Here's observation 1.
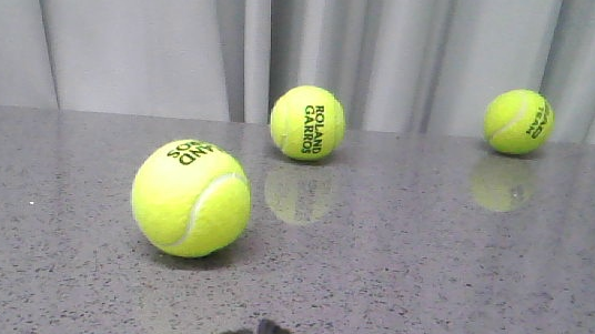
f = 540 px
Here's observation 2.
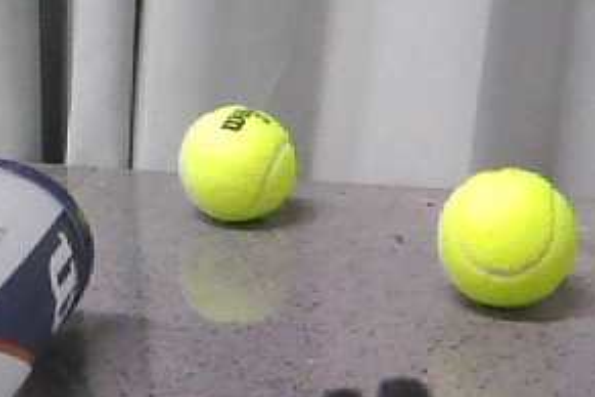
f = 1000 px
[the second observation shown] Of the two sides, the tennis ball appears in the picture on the right.
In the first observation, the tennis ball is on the left.
